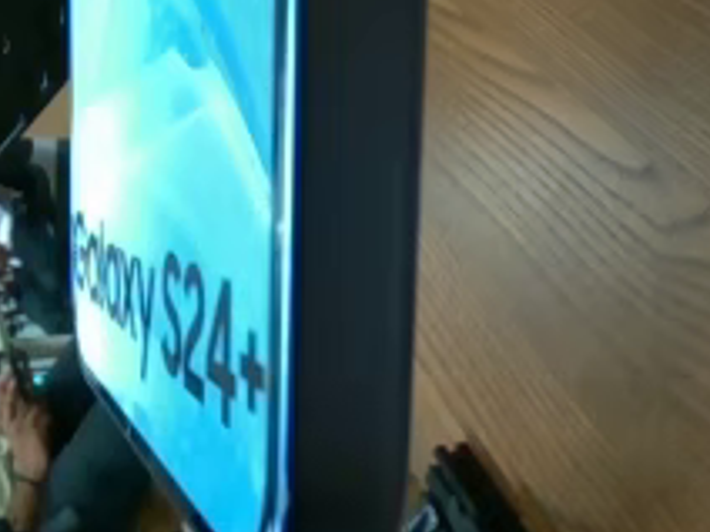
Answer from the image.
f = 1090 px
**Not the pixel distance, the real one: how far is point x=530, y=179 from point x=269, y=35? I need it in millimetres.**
490

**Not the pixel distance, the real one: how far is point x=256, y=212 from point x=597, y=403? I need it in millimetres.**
455

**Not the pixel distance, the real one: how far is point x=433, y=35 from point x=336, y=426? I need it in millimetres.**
581

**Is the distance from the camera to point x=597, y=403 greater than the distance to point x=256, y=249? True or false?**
True

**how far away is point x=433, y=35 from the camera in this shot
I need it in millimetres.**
630

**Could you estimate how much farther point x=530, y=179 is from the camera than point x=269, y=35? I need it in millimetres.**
481

